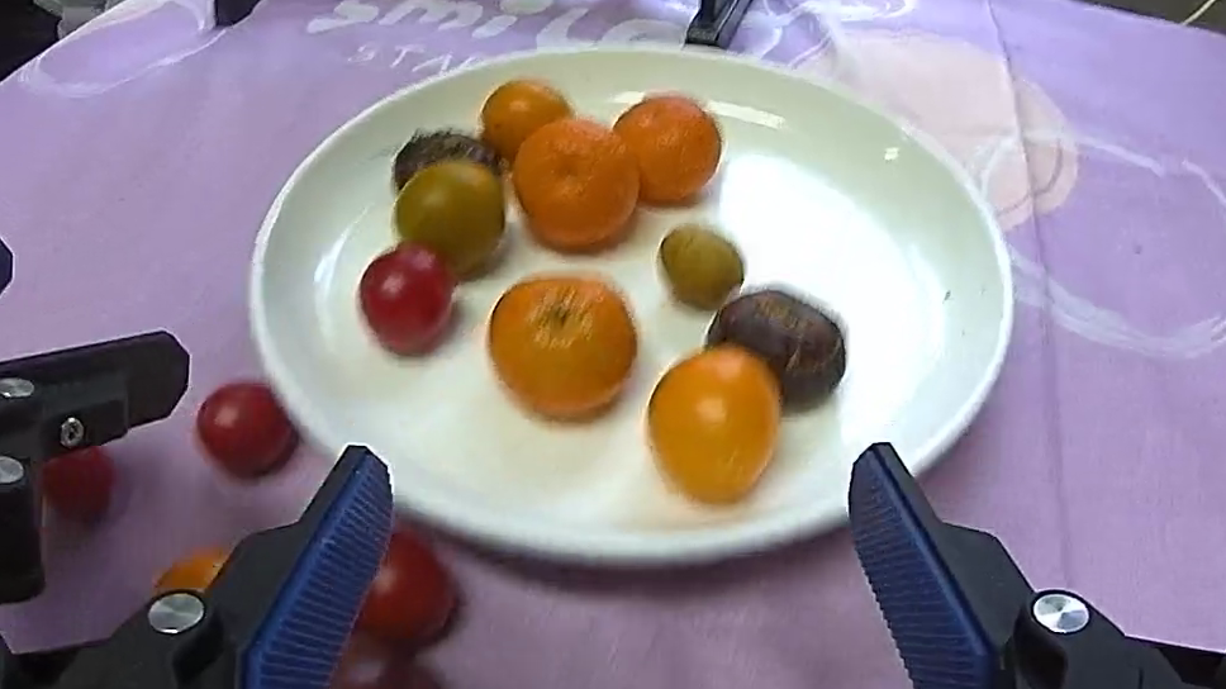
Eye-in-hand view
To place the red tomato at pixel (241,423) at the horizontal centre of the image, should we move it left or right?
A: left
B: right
B
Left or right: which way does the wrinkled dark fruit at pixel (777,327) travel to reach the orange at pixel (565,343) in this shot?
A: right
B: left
B
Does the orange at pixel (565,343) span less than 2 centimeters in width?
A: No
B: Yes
A
